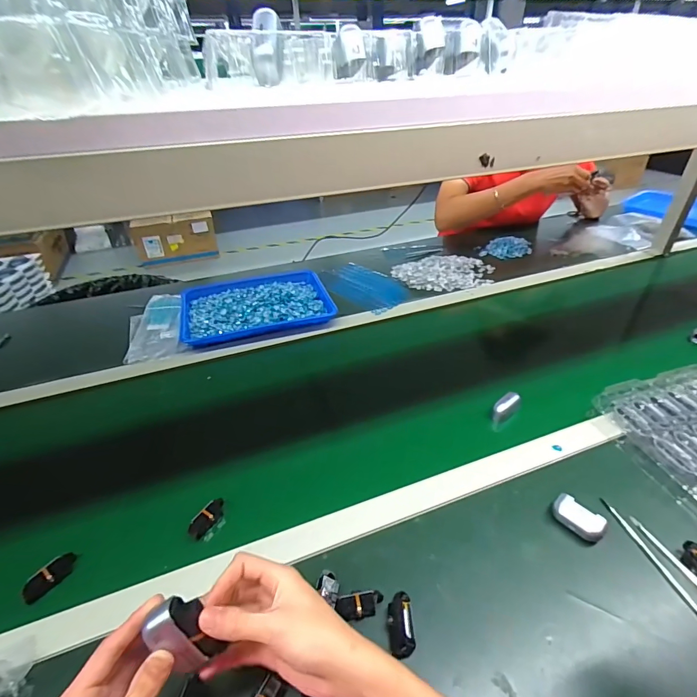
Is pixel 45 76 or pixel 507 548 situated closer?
pixel 45 76

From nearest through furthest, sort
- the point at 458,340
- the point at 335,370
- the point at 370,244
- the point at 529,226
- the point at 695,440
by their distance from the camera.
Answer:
the point at 695,440 → the point at 335,370 → the point at 458,340 → the point at 529,226 → the point at 370,244

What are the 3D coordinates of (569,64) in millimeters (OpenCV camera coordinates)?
(260, -336, 473)

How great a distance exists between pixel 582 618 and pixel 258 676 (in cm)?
34.3

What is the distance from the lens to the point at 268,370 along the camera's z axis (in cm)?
79.7

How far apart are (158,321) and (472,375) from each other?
37.37 inches

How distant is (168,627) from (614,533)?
507mm

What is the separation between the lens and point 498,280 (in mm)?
1038

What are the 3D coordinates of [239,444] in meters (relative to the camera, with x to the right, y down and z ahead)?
(-0.198, 0.174, 0.730)

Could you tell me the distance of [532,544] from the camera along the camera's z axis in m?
0.49

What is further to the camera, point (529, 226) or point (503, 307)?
point (529, 226)

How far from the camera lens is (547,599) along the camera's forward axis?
1.471ft

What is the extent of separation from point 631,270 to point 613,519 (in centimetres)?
98.8

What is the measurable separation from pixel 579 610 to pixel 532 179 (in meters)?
0.98

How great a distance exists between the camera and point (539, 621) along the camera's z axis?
431 mm

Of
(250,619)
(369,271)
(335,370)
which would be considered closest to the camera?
(250,619)

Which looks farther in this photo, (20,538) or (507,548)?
(20,538)

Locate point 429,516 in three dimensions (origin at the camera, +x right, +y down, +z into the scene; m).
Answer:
(0.104, 0.217, 0.518)

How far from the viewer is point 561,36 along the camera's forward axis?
0.47m

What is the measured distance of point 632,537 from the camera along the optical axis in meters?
0.49

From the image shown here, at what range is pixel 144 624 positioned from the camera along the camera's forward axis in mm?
305

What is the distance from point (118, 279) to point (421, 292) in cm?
115.9

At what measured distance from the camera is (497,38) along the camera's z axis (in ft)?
1.31
